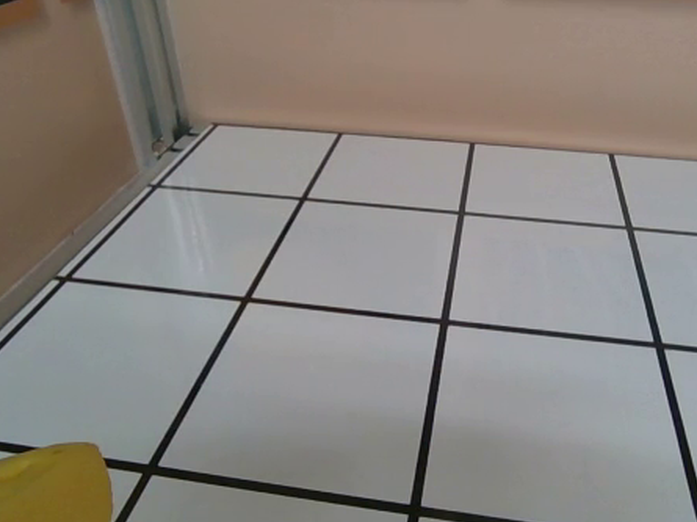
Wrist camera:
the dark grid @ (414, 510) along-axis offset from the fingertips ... 9 centimetres
